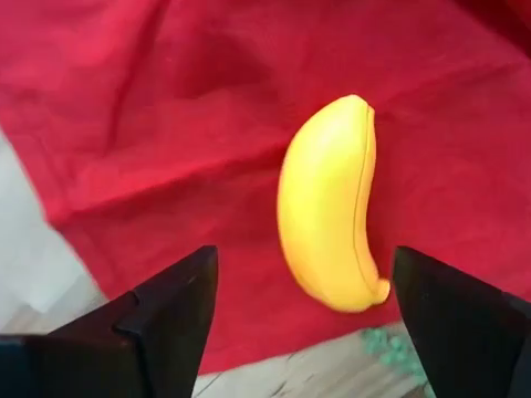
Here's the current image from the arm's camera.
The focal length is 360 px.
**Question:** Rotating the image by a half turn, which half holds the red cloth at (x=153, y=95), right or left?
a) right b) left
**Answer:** a

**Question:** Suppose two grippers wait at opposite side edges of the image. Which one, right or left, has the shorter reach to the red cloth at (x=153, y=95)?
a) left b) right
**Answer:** a

